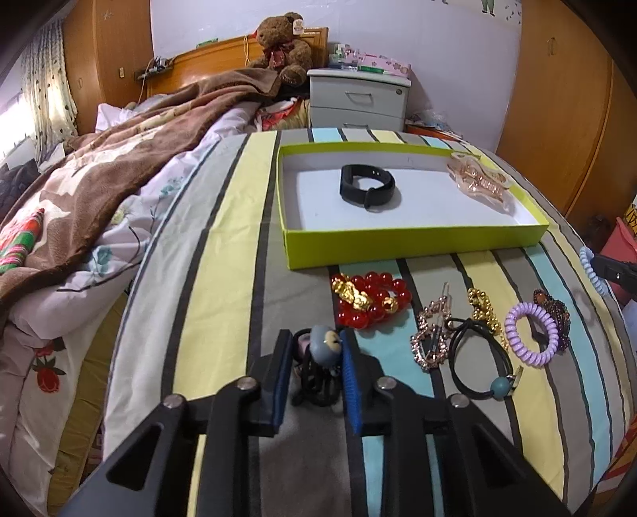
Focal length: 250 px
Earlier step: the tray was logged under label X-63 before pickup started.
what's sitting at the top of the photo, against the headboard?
It's a brown teddy bear.
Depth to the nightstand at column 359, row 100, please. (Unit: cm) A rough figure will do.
~78 centimetres
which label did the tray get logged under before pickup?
The tray was logged under label X-63.
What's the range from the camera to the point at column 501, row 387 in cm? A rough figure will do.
~10 centimetres
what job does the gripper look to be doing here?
sorting hair ties and bracelets into a box
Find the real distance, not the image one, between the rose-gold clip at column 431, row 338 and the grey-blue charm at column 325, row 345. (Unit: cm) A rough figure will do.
~7 centimetres
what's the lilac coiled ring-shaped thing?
a spiral hair tie
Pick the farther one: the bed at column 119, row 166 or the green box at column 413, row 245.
The bed
